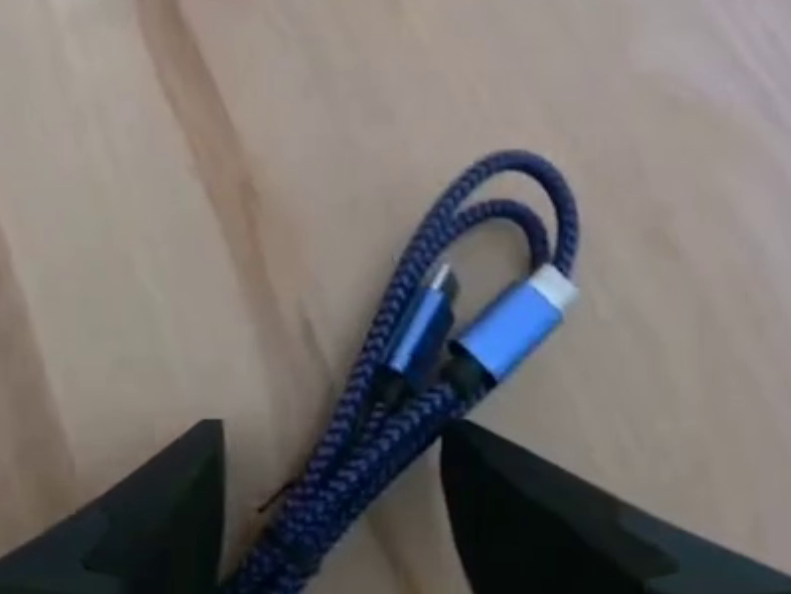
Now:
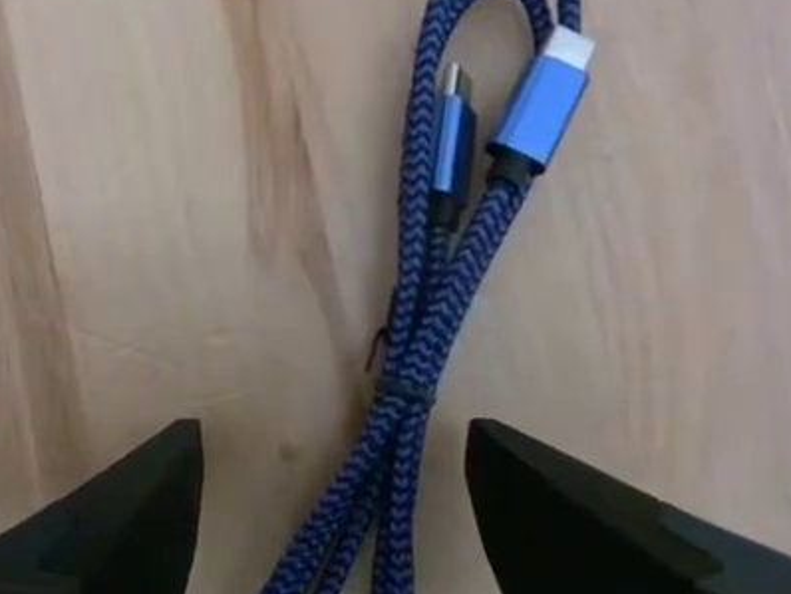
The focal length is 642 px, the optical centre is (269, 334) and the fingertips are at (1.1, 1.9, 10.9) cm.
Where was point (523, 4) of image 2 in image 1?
[524, 231]
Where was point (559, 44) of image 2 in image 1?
[544, 276]
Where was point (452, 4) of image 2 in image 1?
[443, 229]
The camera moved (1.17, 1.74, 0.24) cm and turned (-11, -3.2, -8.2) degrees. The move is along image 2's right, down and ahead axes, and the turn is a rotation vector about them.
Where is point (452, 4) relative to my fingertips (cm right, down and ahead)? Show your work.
In image 1: (443, 229)
Lens distortion: small
With the camera's turn undone = (443, 229) rotated by (11, 3.2, 8.2) degrees = (515, 125)
Disparity in y = 125 − 4 = 121 px
Pixels from centre = 125 − 334 = -209 px
Depth = (focal length × move down − pixels from centre × move ahead) ÷ disparity = (642 × 1.74 − (-209) × 0.24) ÷ 121 = (1117.08 − (-50.16)) ÷ 121 = 1167.24 ÷ 121 = 9.6 cm
Right of the camera = (x − centre x) × depth ÷ focal length = (452 − 269) × 9.6 ÷ 642 = 2.7 cm
Down from the camera = (y − centre y) × depth ÷ focal length = (4 − 334) × 9.6 ÷ 642 = -4.9 cm
From the fingertips = (right, down, depth) − fingertips = (2.7, -4.9, 9.6) − (1.1, 1.9, 10.9) = (1.6, -6.8, -1.3) cm
Between the fingers? no
